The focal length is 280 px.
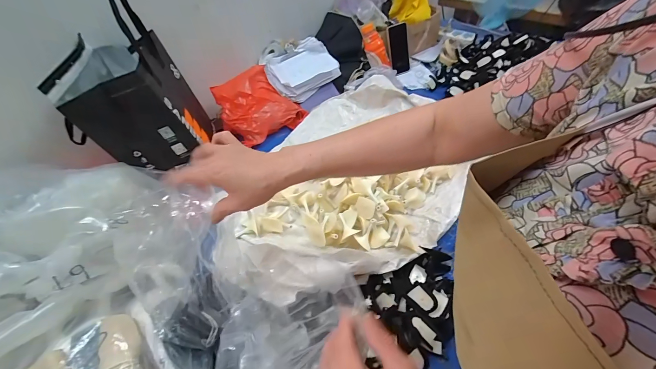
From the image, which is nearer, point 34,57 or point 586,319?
point 586,319

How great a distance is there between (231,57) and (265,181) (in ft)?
3.54

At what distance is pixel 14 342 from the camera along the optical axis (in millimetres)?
391

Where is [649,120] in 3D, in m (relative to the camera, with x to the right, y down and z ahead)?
(0.195, -0.039, 0.173)

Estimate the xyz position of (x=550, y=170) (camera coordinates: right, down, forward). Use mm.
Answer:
(175, -11, 224)

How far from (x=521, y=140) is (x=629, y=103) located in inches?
4.36

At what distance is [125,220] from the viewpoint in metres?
0.49

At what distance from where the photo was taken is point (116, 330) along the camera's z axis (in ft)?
1.32

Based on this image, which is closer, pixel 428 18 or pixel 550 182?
pixel 550 182

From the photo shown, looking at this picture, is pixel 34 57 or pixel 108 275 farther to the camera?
pixel 34 57

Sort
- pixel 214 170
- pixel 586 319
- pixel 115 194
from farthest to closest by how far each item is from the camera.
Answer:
1. pixel 115 194
2. pixel 214 170
3. pixel 586 319

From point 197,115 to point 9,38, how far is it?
2.721ft

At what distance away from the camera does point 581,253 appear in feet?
0.60

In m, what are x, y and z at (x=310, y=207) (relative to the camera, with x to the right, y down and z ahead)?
(-0.044, 0.057, 0.702)

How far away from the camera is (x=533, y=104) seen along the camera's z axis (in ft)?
0.86

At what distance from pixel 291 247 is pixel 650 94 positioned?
0.55 m

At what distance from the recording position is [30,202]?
1.470 feet

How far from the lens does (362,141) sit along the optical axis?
347 millimetres

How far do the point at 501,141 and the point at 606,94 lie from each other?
111mm

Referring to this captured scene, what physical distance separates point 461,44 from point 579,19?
449 millimetres

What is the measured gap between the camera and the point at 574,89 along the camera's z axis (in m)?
0.23

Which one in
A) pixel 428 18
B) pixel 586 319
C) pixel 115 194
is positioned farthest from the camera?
pixel 428 18

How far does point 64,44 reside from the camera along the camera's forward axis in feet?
3.24
